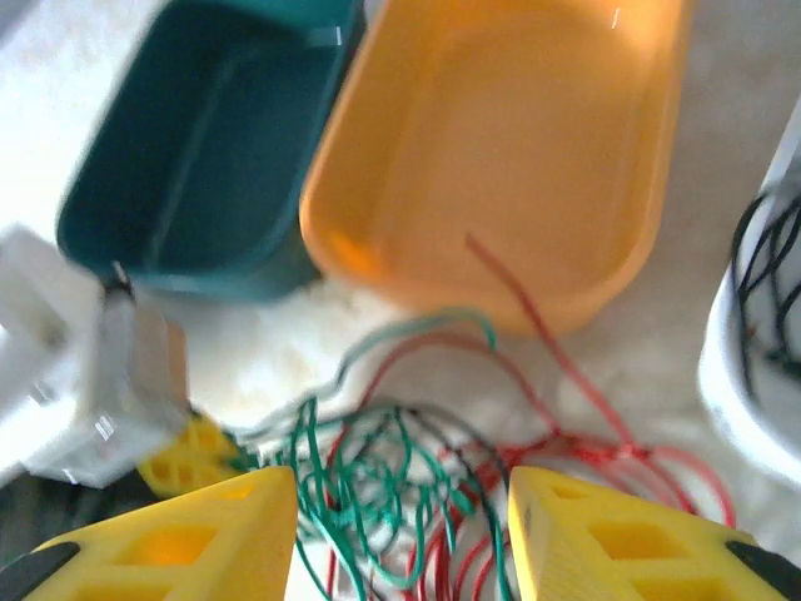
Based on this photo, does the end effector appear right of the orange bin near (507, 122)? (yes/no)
No.
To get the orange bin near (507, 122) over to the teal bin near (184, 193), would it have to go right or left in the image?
Left.
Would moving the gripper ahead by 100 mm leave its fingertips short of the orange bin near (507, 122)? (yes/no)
Yes.
